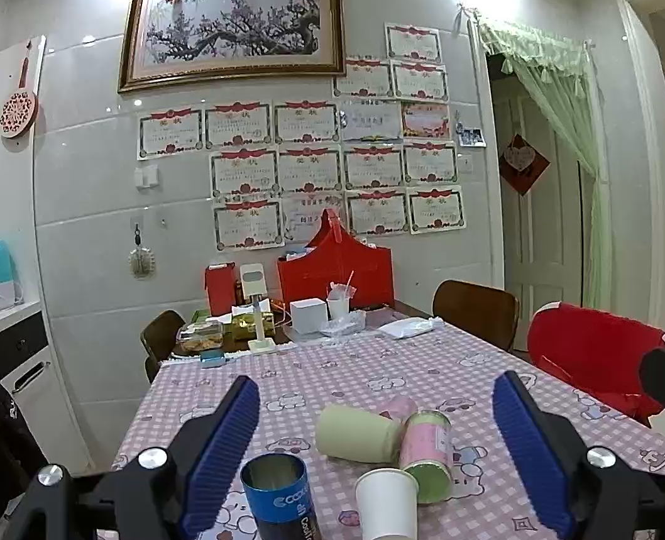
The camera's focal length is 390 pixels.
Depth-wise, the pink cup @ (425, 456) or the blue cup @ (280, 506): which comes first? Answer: The blue cup.
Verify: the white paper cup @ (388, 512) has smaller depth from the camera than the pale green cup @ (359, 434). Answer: Yes.
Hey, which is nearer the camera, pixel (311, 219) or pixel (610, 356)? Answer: Pixel (610, 356).
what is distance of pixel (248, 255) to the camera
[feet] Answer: 5.1 ft.
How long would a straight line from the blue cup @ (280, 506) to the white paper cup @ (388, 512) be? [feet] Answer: 0.4 ft.
